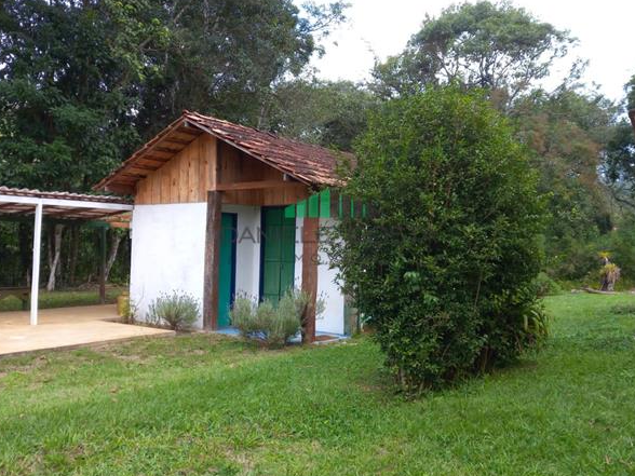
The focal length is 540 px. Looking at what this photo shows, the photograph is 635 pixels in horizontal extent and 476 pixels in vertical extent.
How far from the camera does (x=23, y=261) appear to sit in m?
7.77

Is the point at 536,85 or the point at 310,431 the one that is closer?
the point at 310,431

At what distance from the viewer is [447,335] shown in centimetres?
487

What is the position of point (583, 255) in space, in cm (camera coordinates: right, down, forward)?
(901, 58, 1812)

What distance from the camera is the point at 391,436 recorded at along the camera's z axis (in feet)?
12.6

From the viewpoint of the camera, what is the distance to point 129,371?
6.22 metres

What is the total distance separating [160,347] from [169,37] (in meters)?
8.80

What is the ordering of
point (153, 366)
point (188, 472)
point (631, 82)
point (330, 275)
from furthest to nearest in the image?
1. point (631, 82)
2. point (330, 275)
3. point (153, 366)
4. point (188, 472)

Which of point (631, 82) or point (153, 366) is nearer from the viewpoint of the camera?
point (153, 366)

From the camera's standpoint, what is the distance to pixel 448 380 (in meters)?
5.04

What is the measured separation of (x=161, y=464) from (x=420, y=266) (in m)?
2.54

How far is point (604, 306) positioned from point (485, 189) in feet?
26.6

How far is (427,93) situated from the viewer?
5018 millimetres

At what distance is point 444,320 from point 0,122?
7.91 metres

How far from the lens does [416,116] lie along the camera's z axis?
196 inches

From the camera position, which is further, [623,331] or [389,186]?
[623,331]

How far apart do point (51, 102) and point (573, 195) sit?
687 inches

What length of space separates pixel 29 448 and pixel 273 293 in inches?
260

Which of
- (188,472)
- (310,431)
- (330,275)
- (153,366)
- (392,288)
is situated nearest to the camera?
(188,472)

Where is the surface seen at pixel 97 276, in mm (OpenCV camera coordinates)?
(-6180, 1089, 15414)

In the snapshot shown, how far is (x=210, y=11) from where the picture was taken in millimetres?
15201

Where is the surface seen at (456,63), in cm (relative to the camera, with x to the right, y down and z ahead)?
(600, -755, 2305)

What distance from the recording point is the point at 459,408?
13.9 ft
